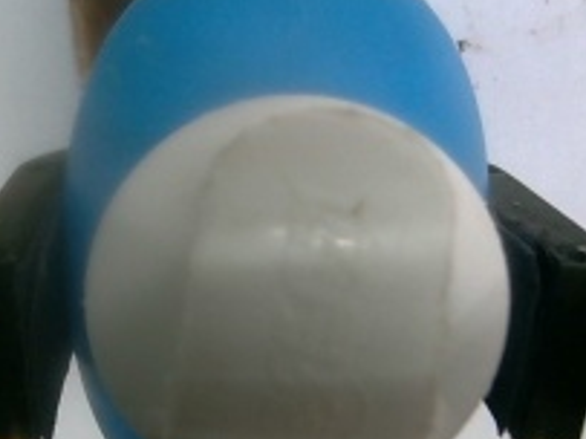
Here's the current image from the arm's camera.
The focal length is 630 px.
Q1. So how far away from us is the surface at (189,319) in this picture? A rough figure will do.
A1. Roughly 6 centimeters from the viewpoint.

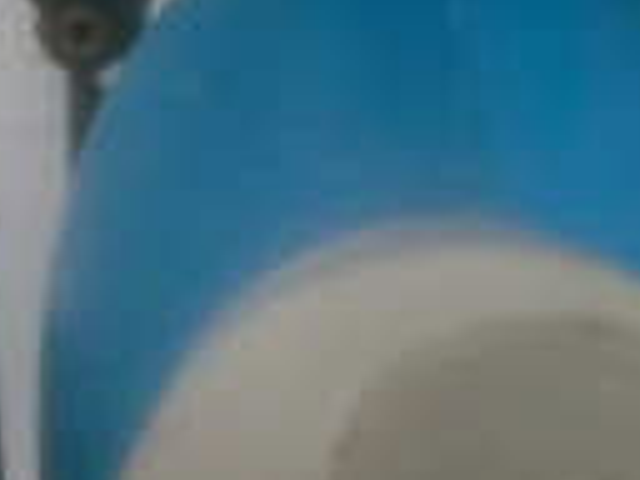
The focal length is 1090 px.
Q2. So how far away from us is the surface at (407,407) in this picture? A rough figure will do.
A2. Roughly 7 centimeters from the viewpoint.

